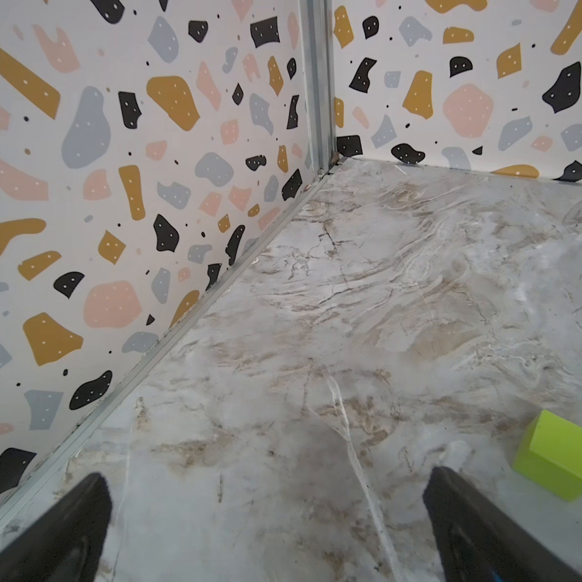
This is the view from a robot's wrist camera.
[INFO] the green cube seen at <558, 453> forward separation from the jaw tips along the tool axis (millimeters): 65
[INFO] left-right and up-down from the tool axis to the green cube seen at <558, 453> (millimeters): right: 164, then down: 62
